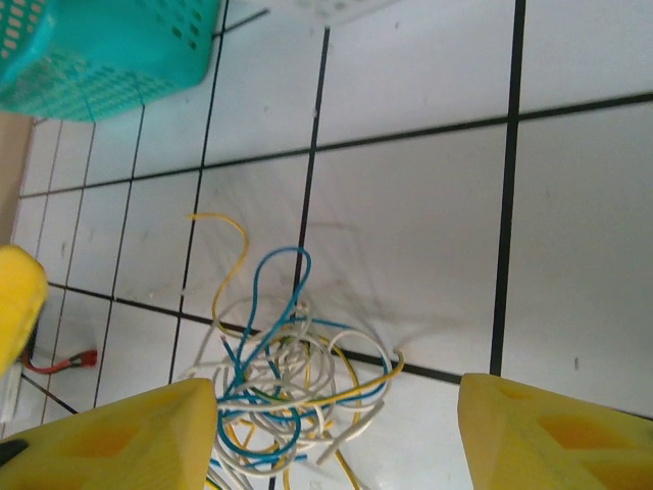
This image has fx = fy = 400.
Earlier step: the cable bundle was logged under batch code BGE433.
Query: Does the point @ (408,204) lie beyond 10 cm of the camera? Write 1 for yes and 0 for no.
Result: 1
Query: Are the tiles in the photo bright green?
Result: No, they are white.
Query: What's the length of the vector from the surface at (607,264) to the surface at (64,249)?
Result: approx. 45.0 cm
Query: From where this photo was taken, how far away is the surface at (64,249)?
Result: approx. 40.4 cm
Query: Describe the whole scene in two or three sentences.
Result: A tangle of white, blue and yellow wires or cords lies on a white tiled surface with dark grout lines. Yellow gripper parts show at the lower edge of the view, and a teal perforated plastic basket sits in the upper left. A red connector on a lead is visible at the left side.
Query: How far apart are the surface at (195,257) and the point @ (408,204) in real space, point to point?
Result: approx. 15.4 cm
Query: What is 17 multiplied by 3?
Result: It is 51.
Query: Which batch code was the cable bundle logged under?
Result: The cable bundle was logged under batch code BGE433.
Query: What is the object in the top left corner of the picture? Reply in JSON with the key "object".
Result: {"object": "teal plastic basket with holes"}
